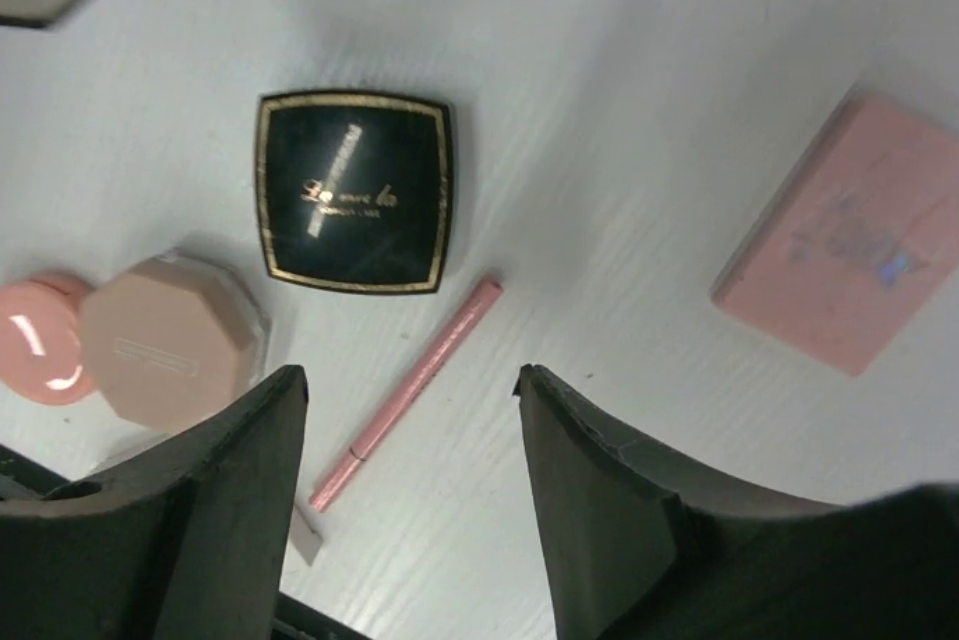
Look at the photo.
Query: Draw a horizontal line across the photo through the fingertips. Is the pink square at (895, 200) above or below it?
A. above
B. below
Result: A
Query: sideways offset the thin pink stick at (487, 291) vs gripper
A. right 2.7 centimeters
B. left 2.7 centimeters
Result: A
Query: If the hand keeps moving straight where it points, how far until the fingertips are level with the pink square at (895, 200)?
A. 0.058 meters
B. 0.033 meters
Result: A
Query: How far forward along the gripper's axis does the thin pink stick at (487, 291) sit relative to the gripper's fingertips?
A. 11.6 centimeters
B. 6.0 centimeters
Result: B
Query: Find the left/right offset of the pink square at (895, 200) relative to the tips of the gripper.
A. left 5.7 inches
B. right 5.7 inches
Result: B
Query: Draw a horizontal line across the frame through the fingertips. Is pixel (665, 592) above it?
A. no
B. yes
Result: A
